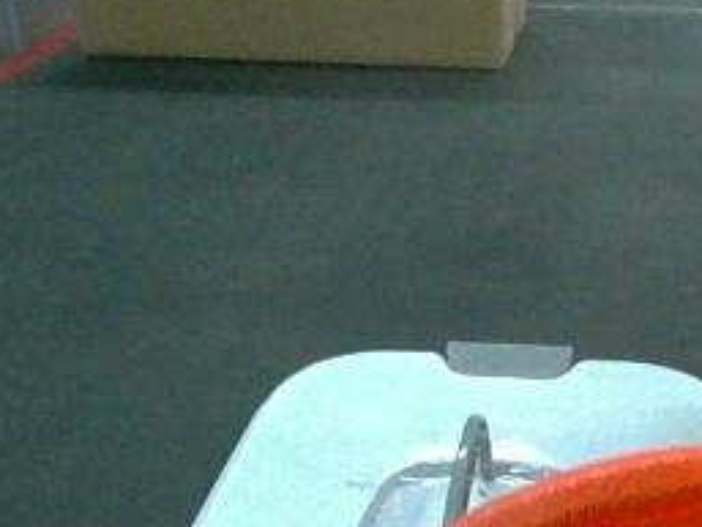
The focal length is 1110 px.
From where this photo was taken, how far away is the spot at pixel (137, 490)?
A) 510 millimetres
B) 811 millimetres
A
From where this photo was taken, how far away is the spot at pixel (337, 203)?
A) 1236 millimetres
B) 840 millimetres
B
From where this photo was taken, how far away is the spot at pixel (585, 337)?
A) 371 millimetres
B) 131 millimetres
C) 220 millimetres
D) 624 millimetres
D
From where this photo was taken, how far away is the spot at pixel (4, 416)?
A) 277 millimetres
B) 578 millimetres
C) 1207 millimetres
B
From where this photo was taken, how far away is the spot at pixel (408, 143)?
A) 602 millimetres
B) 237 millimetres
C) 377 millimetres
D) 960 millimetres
D
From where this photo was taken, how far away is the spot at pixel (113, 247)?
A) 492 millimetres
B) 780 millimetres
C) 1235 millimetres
B
